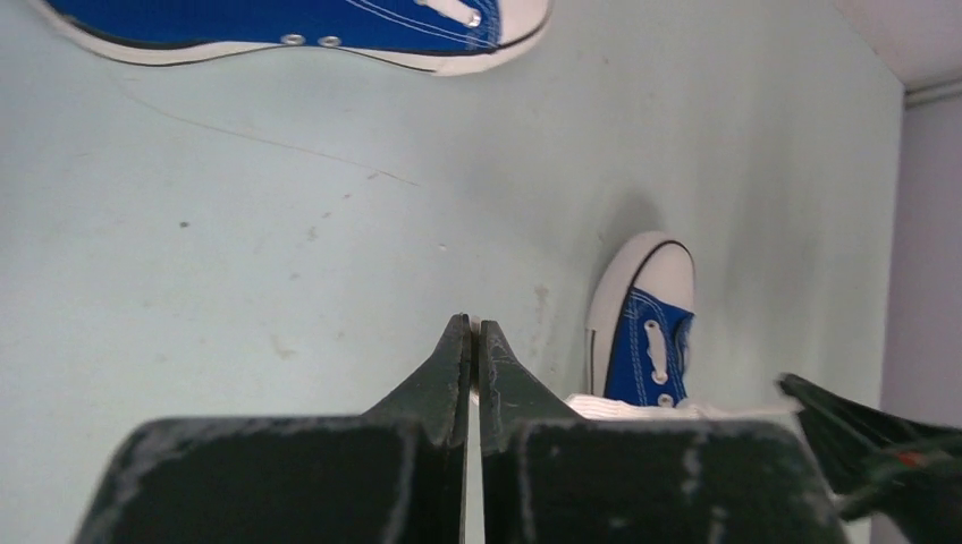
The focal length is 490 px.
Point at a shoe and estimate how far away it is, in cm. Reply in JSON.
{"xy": [439, 36], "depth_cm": 24.8}
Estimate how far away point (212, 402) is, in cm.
22.7
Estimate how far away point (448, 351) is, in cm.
11.2
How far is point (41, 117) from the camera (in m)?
0.195
